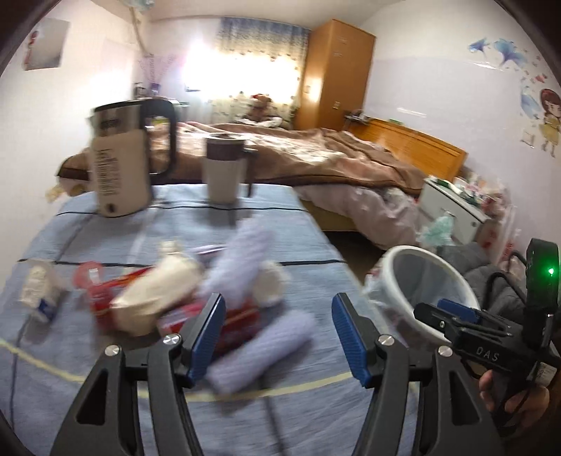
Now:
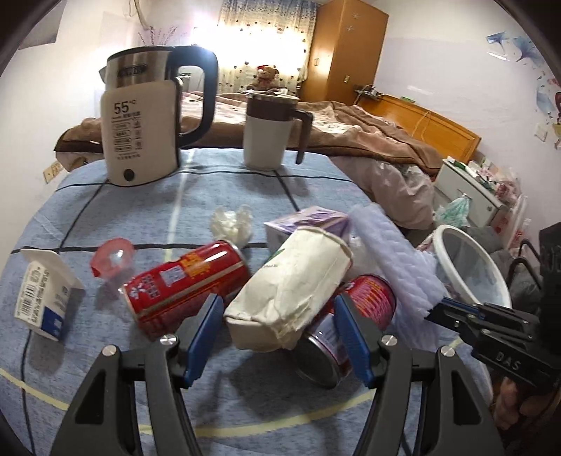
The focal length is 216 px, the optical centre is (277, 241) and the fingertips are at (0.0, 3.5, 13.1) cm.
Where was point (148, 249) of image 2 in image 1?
[114, 267]
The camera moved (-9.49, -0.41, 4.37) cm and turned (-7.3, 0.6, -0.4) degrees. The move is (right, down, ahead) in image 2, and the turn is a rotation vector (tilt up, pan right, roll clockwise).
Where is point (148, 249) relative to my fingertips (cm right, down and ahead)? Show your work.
Match in image 1: (114, 267)
Lens distortion: too large to triangulate
Estimated depth ≈ 18.8 cm
Right of the camera ≈ -12.9 cm
Down from the camera ≈ 0.9 cm
Offset = (right, down, depth) − fingertips = (-12.9, 0.9, 18.8) − (0.0, 3.5, 13.1) = (-12.9, -2.6, 5.7) cm
Between the fingers? no
